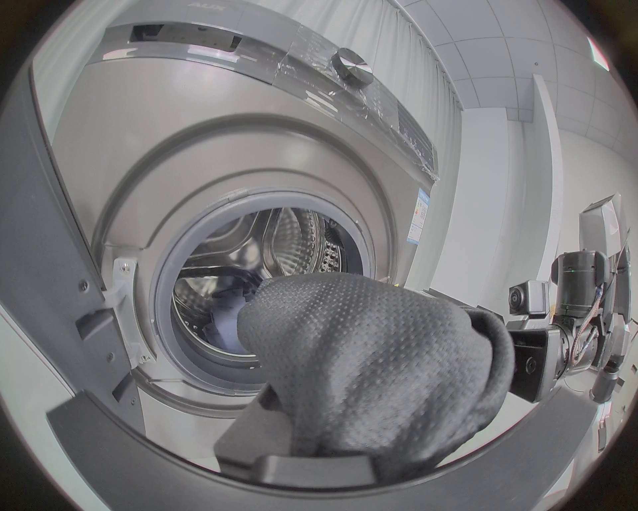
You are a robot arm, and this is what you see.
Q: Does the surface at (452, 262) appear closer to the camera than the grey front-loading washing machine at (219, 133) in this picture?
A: No
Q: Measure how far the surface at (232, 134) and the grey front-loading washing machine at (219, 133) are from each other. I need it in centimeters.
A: Best guess: 1.1 centimeters.
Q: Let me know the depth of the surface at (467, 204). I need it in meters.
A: Estimated at 1.787 meters.
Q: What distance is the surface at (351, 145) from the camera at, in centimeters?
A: About 19.1 centimeters.
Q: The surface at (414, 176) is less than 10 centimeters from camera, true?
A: No
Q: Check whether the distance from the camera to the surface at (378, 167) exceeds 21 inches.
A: No
